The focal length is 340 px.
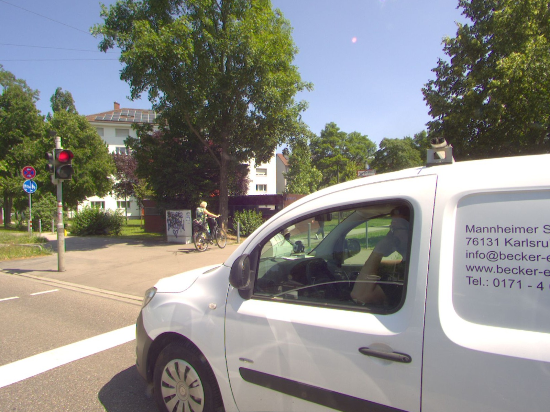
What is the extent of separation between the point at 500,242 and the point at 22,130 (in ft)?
141

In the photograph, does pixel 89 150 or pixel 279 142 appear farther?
pixel 89 150

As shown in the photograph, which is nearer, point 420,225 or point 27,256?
point 420,225

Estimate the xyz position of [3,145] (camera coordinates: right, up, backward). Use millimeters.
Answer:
(-26213, 5638, -31677)

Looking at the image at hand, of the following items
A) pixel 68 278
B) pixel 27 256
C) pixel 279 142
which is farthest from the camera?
pixel 279 142

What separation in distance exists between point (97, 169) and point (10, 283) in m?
24.2

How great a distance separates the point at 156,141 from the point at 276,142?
6.13 metres

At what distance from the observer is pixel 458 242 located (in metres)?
1.49

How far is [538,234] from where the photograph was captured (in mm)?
1390

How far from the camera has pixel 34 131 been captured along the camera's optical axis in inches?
1328

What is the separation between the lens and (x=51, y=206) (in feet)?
82.7

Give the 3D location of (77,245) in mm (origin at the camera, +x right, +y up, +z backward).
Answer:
(-8040, -1561, -13385)

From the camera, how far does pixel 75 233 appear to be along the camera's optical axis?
66.1 feet

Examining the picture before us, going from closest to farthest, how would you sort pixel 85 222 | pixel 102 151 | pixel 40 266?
pixel 40 266 < pixel 85 222 < pixel 102 151

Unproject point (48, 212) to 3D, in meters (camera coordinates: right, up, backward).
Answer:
(-17.20, -0.49, -24.92)

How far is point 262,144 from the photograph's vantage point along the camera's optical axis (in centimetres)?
1651

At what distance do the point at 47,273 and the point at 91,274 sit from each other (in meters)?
1.37

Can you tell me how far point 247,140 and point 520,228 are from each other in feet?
49.2

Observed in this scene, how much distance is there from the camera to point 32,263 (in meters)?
9.64

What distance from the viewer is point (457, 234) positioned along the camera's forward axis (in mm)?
1547

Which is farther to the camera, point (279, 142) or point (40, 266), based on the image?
point (279, 142)

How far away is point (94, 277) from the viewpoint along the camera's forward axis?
7.67 m

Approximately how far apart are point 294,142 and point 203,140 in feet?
17.8
